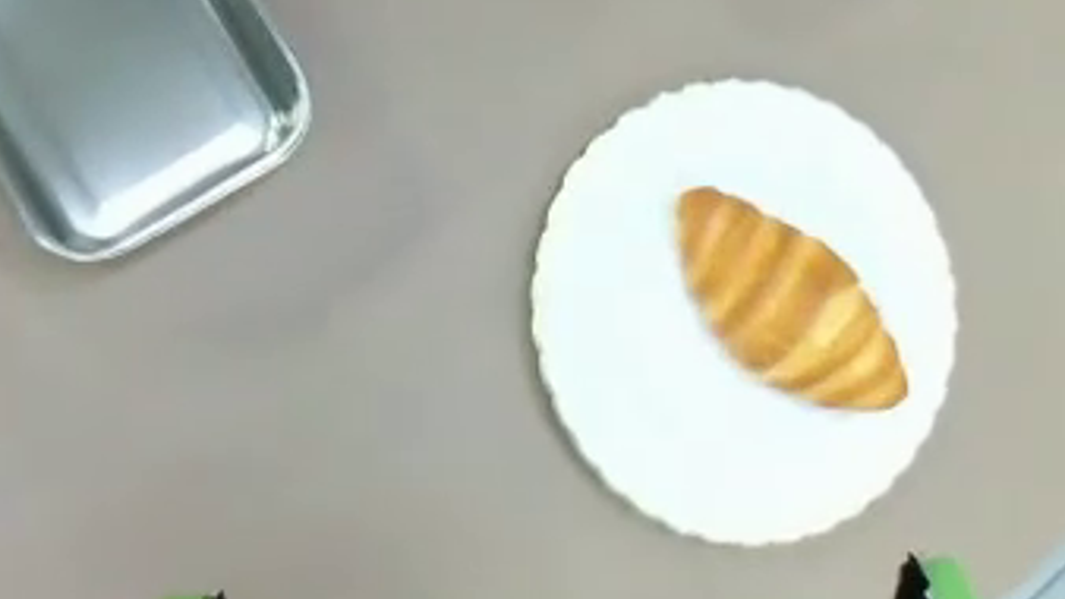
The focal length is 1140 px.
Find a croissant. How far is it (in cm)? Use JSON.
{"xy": [782, 301], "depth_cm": 50.7}
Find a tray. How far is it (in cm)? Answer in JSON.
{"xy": [111, 58], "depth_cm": 49.2}
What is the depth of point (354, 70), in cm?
51.9
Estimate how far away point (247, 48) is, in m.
0.488
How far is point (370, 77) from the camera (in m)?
0.521
